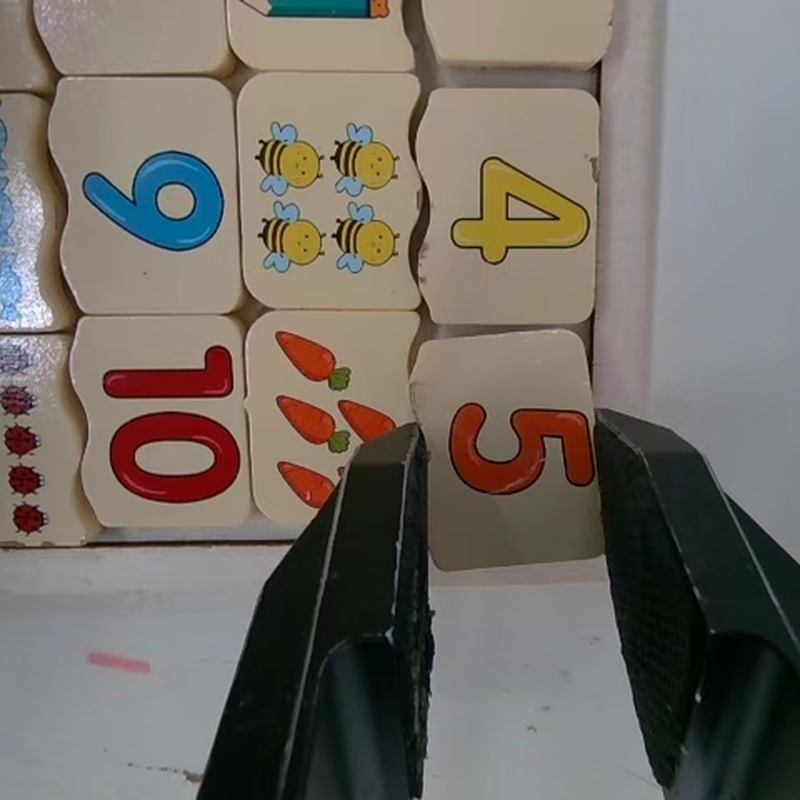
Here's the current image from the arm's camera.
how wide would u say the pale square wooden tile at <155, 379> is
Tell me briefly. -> Just about 1.0 inches.
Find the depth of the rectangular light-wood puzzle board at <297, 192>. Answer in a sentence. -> I'd estimate 3.9 inches.
